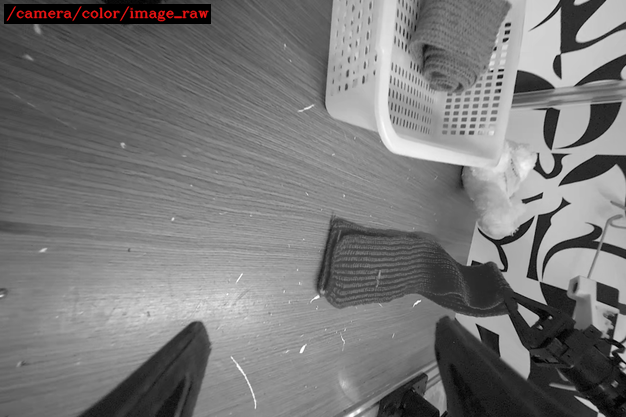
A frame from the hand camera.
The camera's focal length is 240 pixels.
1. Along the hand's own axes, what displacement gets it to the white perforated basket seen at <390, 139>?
Head 2.2 in right, 1.7 in up and 4.8 in forward.
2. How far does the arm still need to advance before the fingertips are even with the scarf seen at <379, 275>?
The scarf seen at <379, 275>: 8.6 in.
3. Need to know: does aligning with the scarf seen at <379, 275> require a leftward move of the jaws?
no
